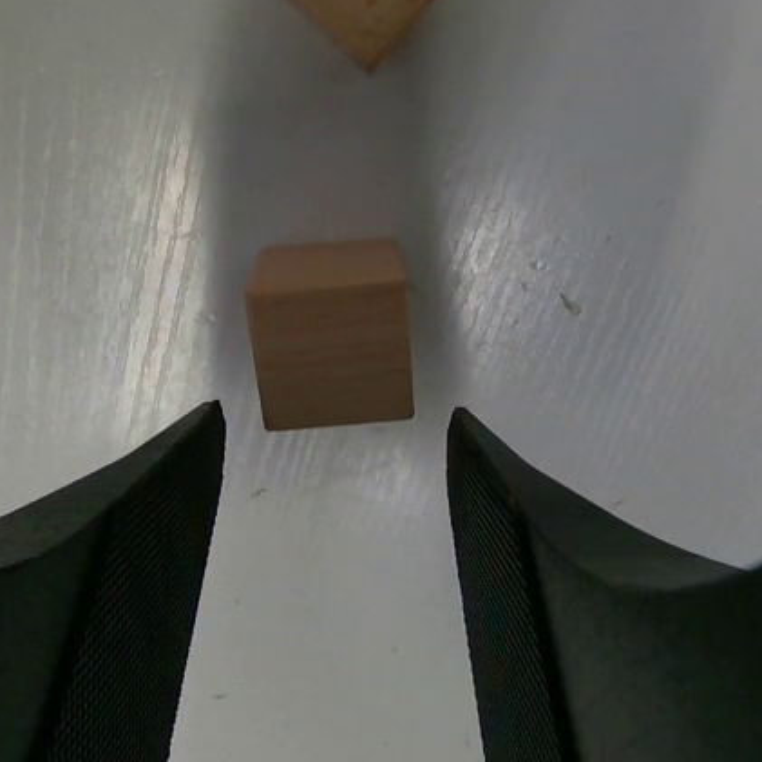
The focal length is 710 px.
Query: Please work out how wide the block at (328, 304) is. (Unit: cm) Round it. Digits only.
Result: 3
Query: camera to the block at (328, 304) distance pls
(Unit: cm) Round it. Digits only.
Result: 13
